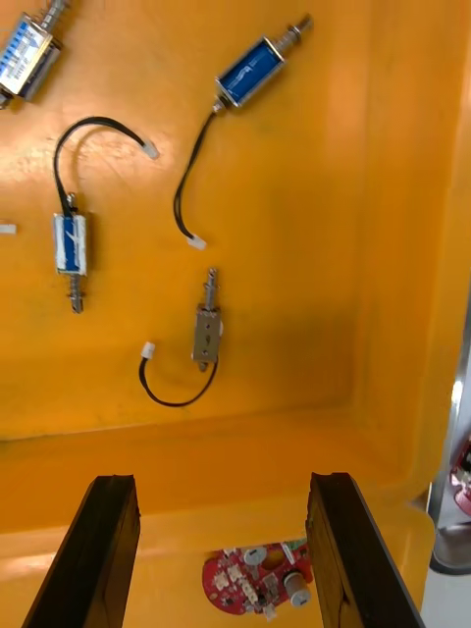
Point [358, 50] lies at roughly 184 mm from the camera.
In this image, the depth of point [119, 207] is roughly 198 mm.
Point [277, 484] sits 198 mm from the camera.
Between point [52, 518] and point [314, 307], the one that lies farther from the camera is point [314, 307].
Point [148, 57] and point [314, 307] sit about 155 mm from each other.
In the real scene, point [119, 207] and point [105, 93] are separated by 53 mm, point to point.
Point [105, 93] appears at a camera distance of 180 mm.
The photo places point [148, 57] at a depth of 177 mm.
